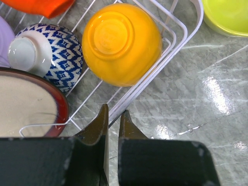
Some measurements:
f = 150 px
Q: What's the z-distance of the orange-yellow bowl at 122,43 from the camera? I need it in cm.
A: 16.0 cm
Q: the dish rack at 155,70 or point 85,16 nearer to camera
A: the dish rack at 155,70
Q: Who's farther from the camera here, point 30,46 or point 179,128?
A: point 179,128
